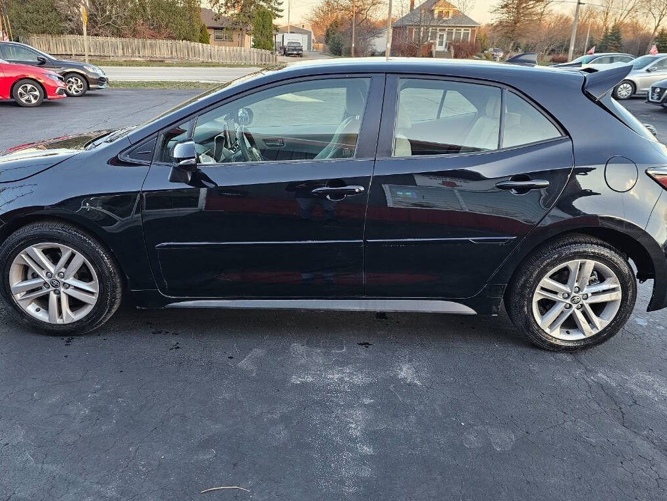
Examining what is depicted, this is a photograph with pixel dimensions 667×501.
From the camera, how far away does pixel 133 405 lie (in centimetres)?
287

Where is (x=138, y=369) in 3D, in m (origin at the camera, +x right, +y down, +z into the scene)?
(-1.11, 0.67, 3.20)

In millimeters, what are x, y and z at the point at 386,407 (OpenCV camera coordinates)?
(273, 804, 2946)

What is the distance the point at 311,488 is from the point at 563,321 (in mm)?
1955

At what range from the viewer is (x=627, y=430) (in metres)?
2.83

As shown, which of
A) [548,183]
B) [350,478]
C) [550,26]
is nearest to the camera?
[350,478]

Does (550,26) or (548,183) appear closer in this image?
(548,183)

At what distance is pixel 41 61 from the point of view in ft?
54.5

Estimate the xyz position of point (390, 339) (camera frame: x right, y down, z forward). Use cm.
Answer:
(36, 57, 367)

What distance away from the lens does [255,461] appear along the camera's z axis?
2512 millimetres

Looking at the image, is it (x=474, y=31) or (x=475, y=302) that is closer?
(x=475, y=302)

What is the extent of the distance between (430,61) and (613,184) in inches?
51.3

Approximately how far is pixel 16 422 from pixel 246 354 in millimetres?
1248

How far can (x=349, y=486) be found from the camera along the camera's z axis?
94.0 inches

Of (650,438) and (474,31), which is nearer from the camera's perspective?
(650,438)

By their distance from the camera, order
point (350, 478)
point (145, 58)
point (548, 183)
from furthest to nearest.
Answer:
1. point (145, 58)
2. point (548, 183)
3. point (350, 478)

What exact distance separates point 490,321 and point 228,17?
5835 centimetres

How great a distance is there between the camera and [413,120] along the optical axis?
3319mm

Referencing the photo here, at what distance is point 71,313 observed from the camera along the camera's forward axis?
349 cm

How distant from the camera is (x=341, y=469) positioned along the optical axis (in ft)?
8.15

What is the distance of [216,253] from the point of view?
131 inches

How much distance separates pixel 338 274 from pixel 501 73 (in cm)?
153

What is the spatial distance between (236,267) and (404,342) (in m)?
1.17
